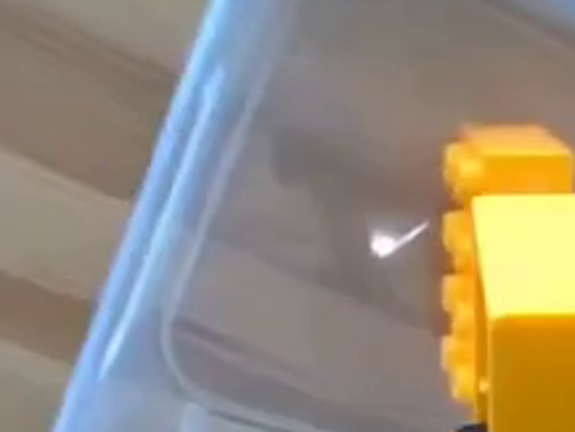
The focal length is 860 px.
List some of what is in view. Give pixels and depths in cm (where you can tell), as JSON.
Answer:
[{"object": "yellow block", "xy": [571, 340], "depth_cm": 7.1}, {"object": "clear bin", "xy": [250, 287]}]

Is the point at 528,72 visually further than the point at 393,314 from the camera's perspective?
No

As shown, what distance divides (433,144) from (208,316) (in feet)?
0.233

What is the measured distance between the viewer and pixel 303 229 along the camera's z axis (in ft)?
0.719

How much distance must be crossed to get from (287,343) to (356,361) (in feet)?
0.061

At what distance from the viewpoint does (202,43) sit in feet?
0.437

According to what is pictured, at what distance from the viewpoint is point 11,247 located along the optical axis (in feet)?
0.721

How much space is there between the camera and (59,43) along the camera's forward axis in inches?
8.17

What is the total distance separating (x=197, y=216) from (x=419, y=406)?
78mm

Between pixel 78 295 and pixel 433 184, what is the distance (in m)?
0.090

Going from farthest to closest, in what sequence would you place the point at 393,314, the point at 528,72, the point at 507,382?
the point at 393,314, the point at 528,72, the point at 507,382

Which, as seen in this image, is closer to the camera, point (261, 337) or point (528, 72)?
point (528, 72)

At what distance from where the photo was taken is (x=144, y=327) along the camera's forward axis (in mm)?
225

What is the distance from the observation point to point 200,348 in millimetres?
227

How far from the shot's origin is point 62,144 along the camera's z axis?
21.3cm

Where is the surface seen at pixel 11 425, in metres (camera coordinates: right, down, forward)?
(-0.067, 0.053, 0.232)

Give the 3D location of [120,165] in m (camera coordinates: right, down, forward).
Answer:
(-0.036, -0.011, 0.215)

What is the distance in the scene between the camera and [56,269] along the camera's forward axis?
22.1 centimetres
